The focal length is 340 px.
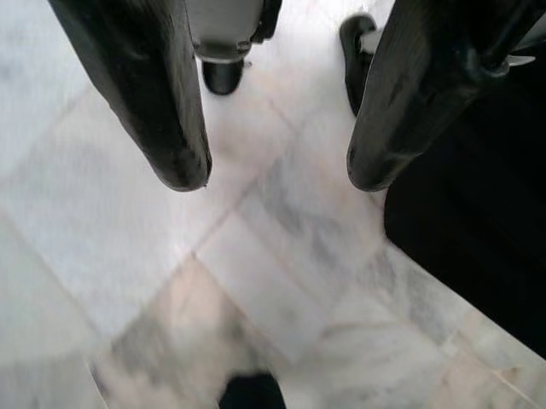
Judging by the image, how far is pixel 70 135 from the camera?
0.574 m

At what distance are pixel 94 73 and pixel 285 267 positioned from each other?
0.605m

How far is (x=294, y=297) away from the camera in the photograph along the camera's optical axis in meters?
0.658

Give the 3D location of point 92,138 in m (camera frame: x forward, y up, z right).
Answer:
(0.579, 0.124, -0.312)

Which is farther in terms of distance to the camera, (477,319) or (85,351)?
(477,319)

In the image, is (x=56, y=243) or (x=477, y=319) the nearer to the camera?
(x=56, y=243)

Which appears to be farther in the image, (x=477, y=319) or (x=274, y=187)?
(x=477, y=319)

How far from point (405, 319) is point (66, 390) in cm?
67.4

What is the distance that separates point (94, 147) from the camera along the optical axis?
0.580 metres

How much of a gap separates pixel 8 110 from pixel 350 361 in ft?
2.554

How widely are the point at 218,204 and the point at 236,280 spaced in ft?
0.489

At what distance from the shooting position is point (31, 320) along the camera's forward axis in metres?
0.600

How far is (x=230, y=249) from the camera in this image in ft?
2.062

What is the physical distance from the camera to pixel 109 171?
23.13 inches

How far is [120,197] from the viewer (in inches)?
23.40

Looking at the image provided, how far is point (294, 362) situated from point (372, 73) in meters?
0.688

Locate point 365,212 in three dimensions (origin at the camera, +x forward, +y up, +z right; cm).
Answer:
(65.4, -0.4, 17.7)

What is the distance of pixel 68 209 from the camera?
0.586 metres

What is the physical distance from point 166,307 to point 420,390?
0.575m

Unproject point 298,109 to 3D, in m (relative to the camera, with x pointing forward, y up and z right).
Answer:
(0.609, 0.181, 0.044)

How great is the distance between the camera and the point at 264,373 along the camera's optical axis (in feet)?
2.145
